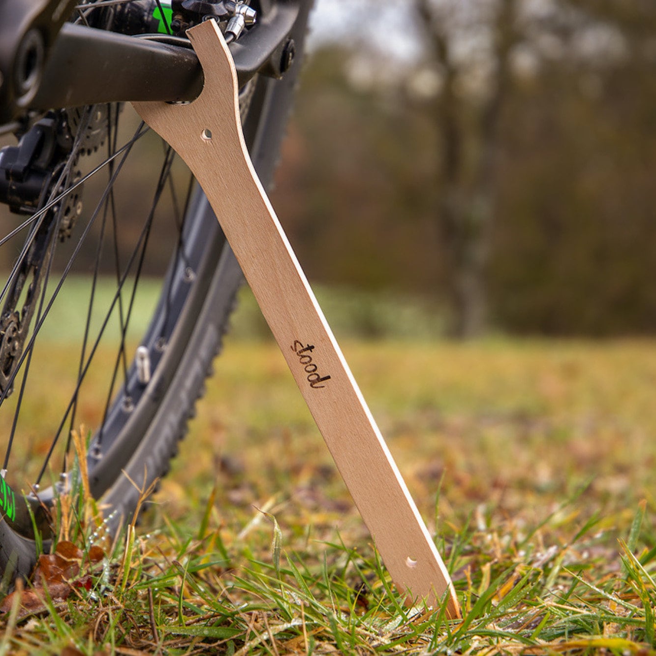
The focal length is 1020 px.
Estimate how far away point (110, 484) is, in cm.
75.9
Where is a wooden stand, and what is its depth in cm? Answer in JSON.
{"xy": [299, 316], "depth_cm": 60.3}
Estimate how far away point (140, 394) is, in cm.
79.1
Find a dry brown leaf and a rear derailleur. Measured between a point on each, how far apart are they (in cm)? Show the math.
Dry brown leaf: at (54, 577), depth ≈ 59.8 cm
Rear derailleur: at (52, 217), depth ≈ 61.0 cm
Difference across the image ≈ 21.2 cm
Depth difference = 61.0 − 59.8 = 1.2 cm
Straight-line distance = √(difference across the image² + depth difference²) = √(21.2² + 1.2²) = 21.2 cm
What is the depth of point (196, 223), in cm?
85.5
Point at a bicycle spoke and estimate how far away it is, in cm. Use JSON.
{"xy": [110, 306], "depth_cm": 68.4}
